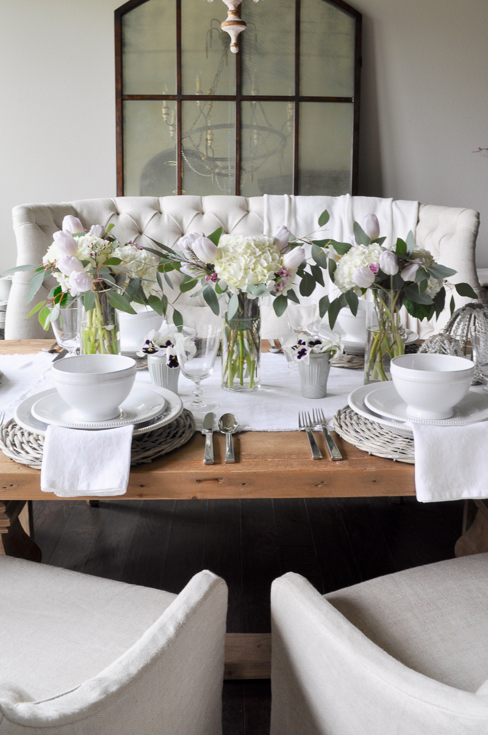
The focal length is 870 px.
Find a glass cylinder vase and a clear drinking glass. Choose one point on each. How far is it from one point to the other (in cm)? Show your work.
Glass cylinder vase: at (241, 345), depth ≈ 173.6 cm
Clear drinking glass: at (199, 363), depth ≈ 165.6 cm
Difference in the image plane ≈ 8.8 cm
Depth difference = 173.6 - 165.6 = 8.0 cm
Straight-line distance = sqrt(difference in the image plane^2 + depth difference^2) = sqrt(8.8^2 + 8.0^2) = 11.9 cm
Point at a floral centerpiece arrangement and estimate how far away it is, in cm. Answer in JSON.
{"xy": [384, 288], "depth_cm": 167.6}
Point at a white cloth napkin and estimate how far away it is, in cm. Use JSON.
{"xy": [86, 462], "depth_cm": 138.5}
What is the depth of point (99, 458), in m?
1.390
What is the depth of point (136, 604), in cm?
141.6
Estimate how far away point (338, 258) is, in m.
1.695
